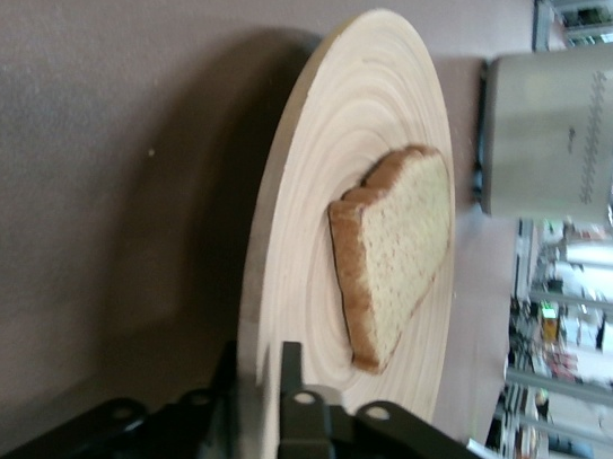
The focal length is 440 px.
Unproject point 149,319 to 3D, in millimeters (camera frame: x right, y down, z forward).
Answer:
(-57, 33, 158)

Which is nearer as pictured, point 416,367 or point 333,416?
point 333,416

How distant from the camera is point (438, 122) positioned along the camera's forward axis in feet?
1.03

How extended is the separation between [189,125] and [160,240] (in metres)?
0.04

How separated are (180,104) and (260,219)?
0.06 meters

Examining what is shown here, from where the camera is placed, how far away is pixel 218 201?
183mm

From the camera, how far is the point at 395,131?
26.9cm

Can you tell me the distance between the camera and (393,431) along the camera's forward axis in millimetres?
107

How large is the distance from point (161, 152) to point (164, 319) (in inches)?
2.45

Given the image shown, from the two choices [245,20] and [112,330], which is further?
[245,20]

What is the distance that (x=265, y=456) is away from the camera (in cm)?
13.6

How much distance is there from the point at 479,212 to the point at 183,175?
0.66 metres

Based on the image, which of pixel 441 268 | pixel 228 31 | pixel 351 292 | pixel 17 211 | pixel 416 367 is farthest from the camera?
pixel 441 268

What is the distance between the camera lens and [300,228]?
18.9 cm

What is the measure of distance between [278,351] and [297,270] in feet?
0.12

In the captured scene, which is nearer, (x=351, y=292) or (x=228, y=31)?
(x=228, y=31)

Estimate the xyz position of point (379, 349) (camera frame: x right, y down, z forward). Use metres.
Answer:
(0.041, 0.067, 0.249)

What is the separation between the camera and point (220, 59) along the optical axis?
175 mm

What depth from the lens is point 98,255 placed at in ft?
0.45

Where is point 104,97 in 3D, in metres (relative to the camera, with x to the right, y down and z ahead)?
(-0.063, -0.041, 0.133)

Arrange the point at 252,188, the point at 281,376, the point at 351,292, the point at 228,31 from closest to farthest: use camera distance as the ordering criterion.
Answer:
1. the point at 281,376
2. the point at 228,31
3. the point at 252,188
4. the point at 351,292

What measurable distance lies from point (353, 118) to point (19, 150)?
152 mm

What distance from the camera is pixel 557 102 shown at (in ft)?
1.94
